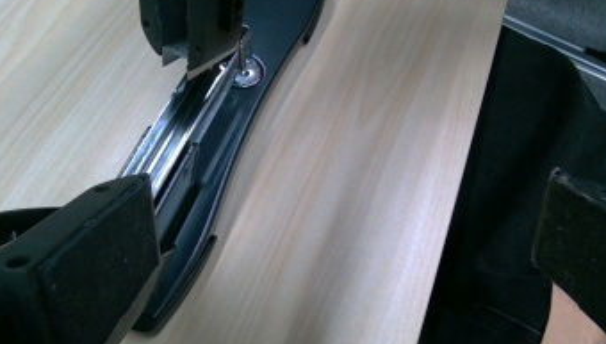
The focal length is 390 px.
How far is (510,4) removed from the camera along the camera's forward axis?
1187mm

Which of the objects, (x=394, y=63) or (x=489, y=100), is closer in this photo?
(x=394, y=63)

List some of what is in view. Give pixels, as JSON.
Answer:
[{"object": "stapler", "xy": [200, 161]}]

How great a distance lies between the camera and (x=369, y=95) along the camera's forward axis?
0.765 ft

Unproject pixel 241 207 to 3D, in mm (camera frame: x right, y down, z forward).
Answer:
(-31, 18, 198)

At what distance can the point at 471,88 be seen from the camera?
244 millimetres

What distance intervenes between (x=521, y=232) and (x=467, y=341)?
8.1 cm

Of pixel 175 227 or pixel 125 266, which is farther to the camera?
pixel 175 227

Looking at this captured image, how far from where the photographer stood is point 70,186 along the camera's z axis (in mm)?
194

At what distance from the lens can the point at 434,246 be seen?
20.0cm

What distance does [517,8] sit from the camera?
1187 mm

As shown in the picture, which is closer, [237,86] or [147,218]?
[147,218]

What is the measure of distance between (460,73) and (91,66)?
22.1cm

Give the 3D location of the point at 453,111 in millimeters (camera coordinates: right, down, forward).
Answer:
(93, -37, 235)

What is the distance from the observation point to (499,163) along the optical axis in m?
0.28

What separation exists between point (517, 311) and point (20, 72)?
30.0 cm

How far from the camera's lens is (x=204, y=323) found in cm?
17.4

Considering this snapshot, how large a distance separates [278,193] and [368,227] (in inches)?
1.96
